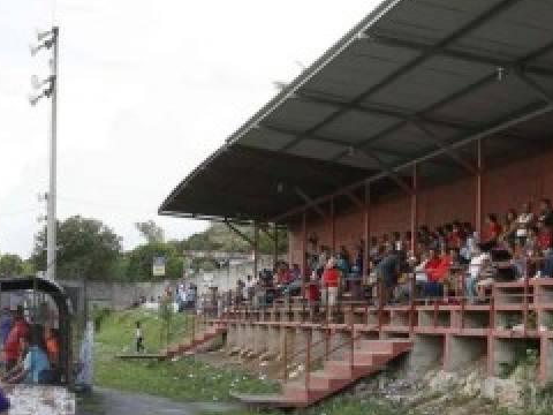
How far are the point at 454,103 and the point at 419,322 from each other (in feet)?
11.6

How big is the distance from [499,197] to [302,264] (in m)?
8.69

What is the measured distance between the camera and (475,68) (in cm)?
1487

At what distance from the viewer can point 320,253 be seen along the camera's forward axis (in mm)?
27683

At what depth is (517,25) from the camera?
1300 centimetres

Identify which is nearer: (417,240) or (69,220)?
(417,240)

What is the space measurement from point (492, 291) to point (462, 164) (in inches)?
176

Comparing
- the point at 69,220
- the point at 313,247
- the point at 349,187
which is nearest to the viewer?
the point at 349,187

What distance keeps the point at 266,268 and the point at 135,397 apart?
16.1 metres

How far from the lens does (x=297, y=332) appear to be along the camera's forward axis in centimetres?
2222

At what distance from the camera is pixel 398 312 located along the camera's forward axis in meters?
16.8

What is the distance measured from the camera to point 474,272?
14942 millimetres

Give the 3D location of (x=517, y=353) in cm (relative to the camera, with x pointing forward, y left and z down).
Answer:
(1333, -306, 185)

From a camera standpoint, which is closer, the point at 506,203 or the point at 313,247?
the point at 506,203

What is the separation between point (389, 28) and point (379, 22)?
0.29m

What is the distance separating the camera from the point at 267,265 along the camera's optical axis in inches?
1433

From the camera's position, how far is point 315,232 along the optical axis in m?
30.6

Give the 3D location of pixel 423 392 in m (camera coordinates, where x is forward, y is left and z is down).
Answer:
(14.66, -2.05, 2.59)

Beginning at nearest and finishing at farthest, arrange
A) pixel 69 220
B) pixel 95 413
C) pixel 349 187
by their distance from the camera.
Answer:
pixel 95 413 < pixel 349 187 < pixel 69 220

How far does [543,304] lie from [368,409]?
333 cm

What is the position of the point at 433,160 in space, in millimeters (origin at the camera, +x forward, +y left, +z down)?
(21372, -3152, -923)

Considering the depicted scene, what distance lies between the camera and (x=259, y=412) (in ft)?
52.4

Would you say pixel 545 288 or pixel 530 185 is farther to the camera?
pixel 530 185
